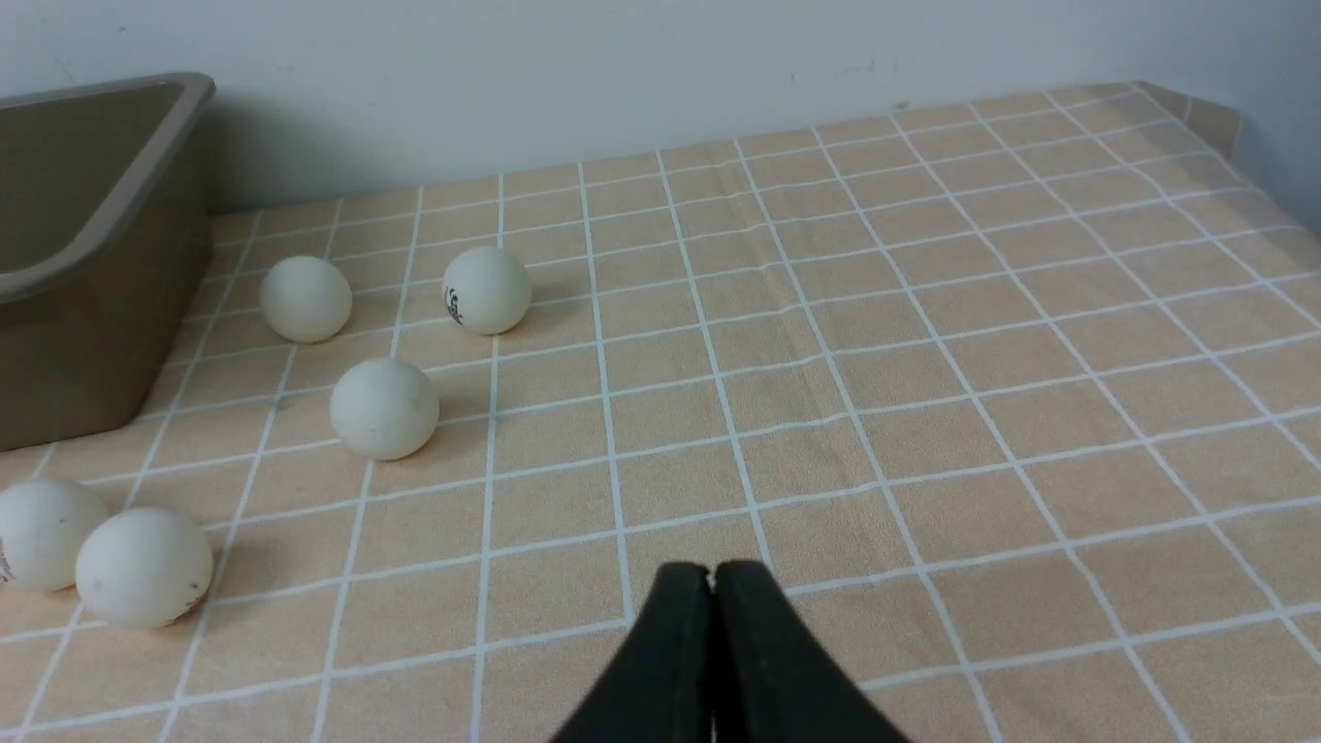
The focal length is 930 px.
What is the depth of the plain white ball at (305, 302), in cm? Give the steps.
Real span ~ 3.9 cm
Edges: (305, 256), (305, 342)
Apparent span = 342 - 256 = 86 px
Depth = focal length * real span / apparent span = 930 * 3.9 / 86 = 42.2 cm
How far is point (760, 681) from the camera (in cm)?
8.6
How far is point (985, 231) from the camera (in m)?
0.459
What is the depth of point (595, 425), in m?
0.375
